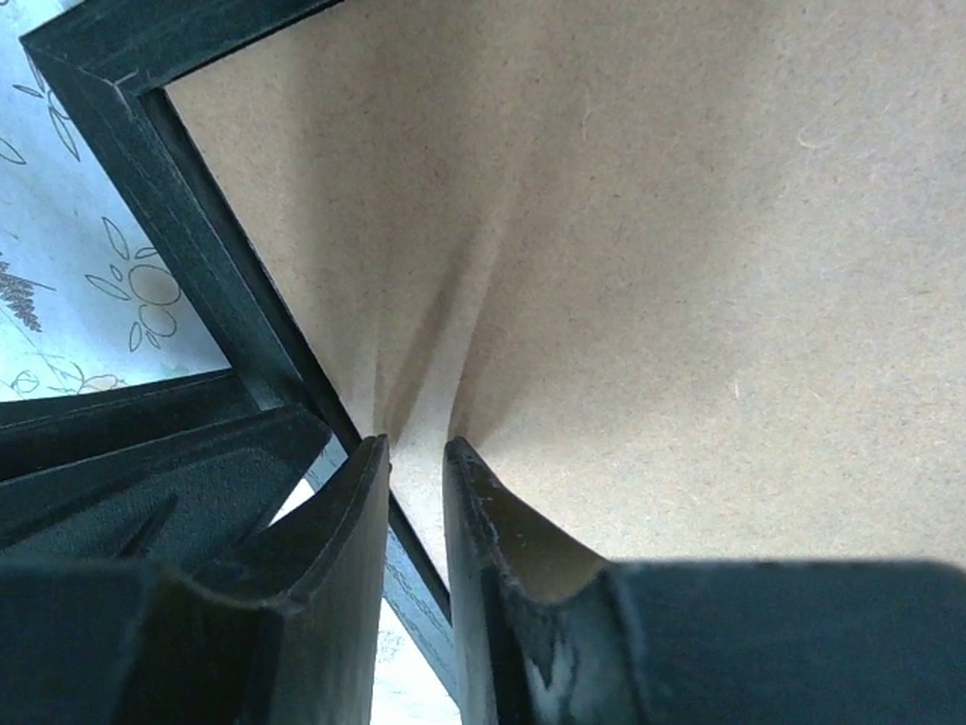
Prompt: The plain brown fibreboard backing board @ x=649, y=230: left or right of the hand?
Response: Right

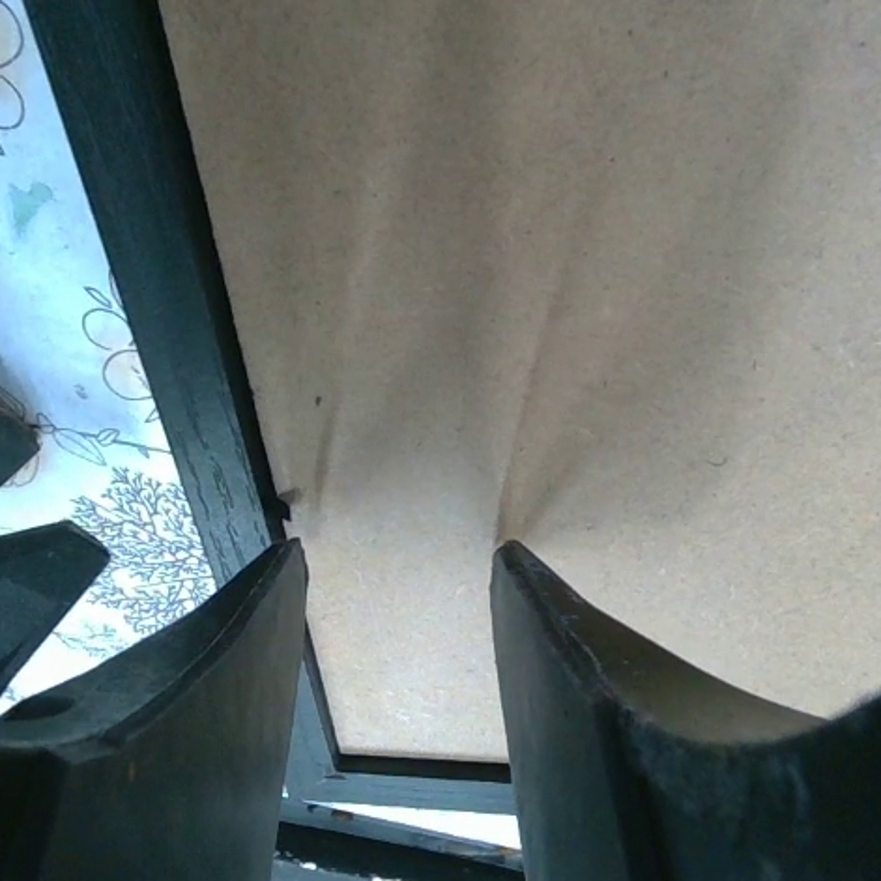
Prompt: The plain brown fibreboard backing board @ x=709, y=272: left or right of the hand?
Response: Right

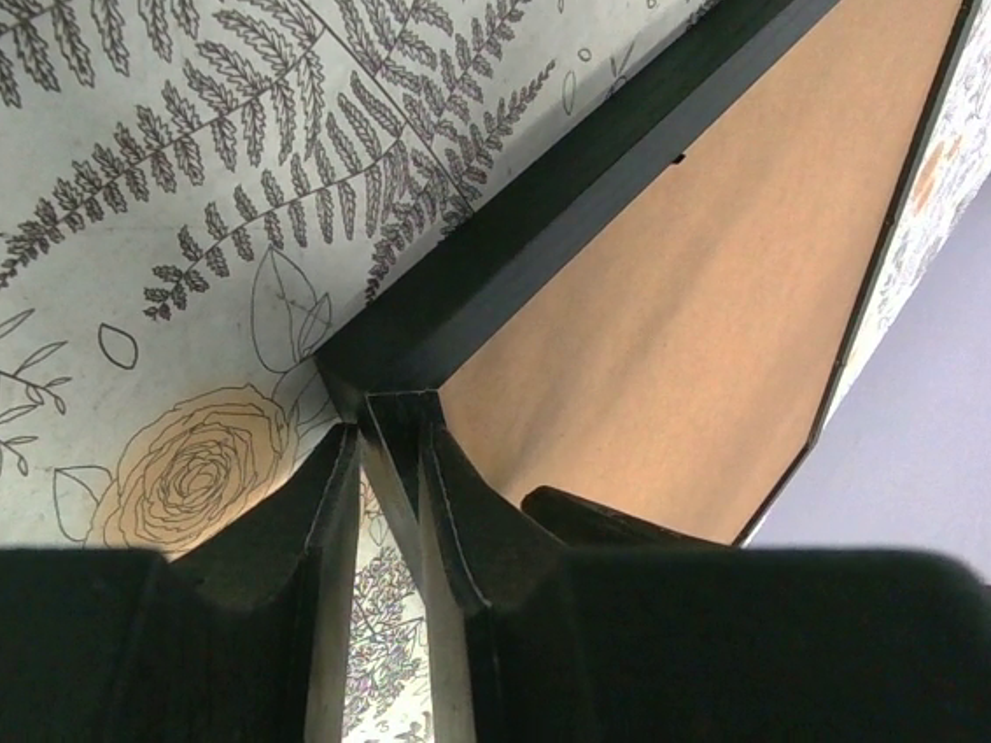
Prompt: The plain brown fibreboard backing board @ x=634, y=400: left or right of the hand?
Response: Right

